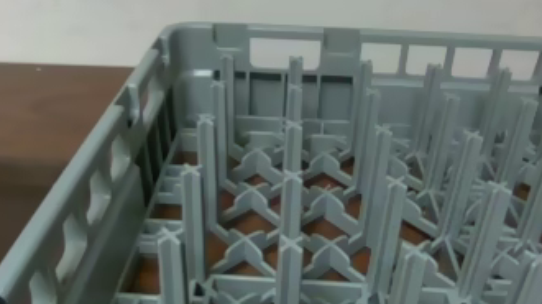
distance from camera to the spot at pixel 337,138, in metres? 0.457
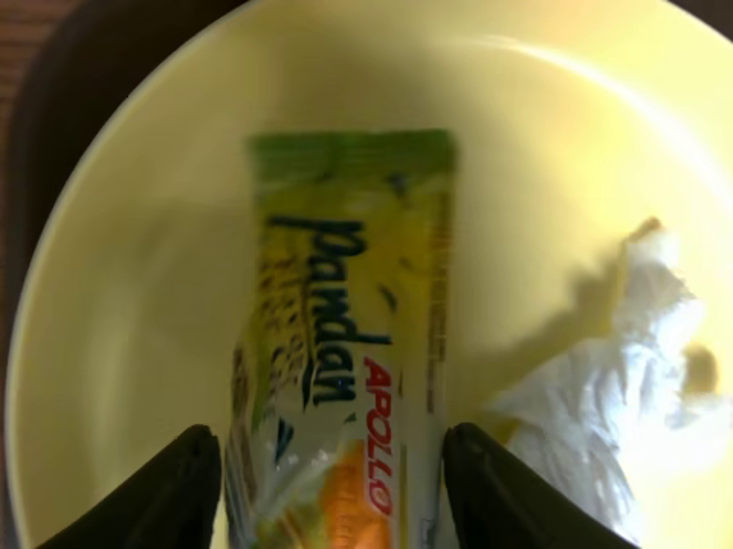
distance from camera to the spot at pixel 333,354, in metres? 0.097
